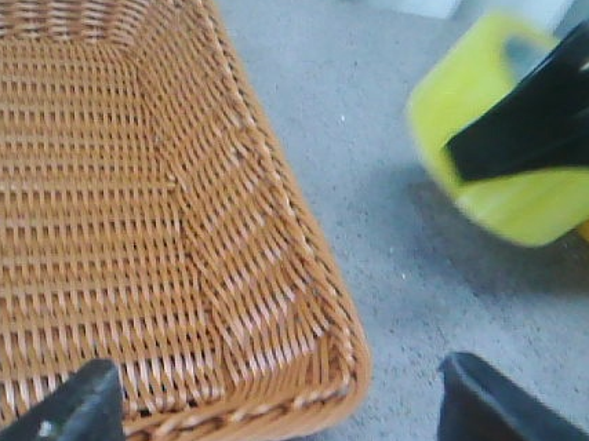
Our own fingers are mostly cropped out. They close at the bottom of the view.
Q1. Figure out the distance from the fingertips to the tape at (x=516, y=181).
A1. It measures 22.7 centimetres.

